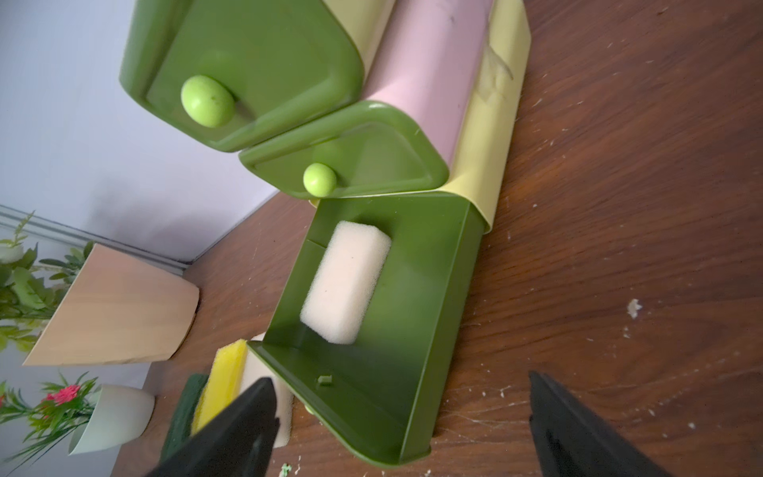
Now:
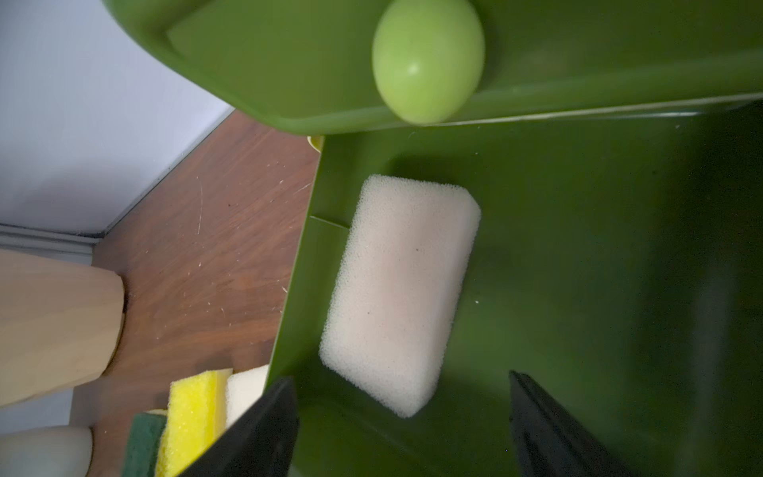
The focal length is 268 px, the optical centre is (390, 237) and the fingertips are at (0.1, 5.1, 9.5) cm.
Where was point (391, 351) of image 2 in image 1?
[332, 310]
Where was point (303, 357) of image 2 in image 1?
[292, 319]
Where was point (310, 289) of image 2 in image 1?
[301, 279]
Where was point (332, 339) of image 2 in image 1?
[306, 307]
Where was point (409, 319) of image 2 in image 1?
[342, 293]
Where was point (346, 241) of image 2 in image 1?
[323, 255]
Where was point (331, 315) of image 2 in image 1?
[308, 294]
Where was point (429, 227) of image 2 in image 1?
[359, 246]
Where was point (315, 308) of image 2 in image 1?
[301, 292]
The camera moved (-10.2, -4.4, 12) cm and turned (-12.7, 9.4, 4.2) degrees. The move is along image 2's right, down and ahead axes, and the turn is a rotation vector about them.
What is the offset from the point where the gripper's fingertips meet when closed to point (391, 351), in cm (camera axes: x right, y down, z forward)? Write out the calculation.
Match in image 1: (332, 310)
Lens distortion: small
With the camera's turn undone = (332, 310) rotated by (12.7, -9.4, -4.2) degrees = (290, 256)
Parallax in x = 290 - 391 = -101 px
Pixels from centre = 290 - 390 = -100 px
Depth = (focal length * move right - pixels from centre * move ahead) / parallax = (268 * (-10.2) - (-100) * 12) / (-101) = (-2733.6 - (-1200)) / (-101) = -1533.6 / (-101) = 15.2 cm
Right of the camera: about 0.0 cm
Down from the camera: about 6.0 cm
From the fingertips = (right, down, depth) - fingertips = (0.0, 6.0, 15.2) - (0.1, 5.1, 9.5) = (-0.1, 0.9, 5.7) cm
If I closed now, would that point be between the fingertips? no
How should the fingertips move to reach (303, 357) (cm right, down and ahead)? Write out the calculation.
Match in image 1: (292, 319)
Lens distortion: small
With the camera's turn undone = (292, 319) rotated by (12.7, -9.4, -4.2) degrees = (249, 269)
Parallax in y = 269 - 357 = -88 px
Pixels from centre = 269 - 237 = 32 px
Depth = (focal length * move down - pixels from centre * move ahead) / parallax = (268 * (-4.4) - 32 * 12) / (-88) = (-1179.2 - 384) / (-88) = -1563.2 / (-88) = 17.8 cm
Right of the camera: about -5.8 cm
Down from the camera: about 7.4 cm
From the fingertips = (right, down, depth) - fingertips = (-5.8, 7.4, 17.8) - (0.1, 5.1, 9.5) = (-5.9, 2.3, 8.3) cm
If I closed now, would that point be between the fingertips? no
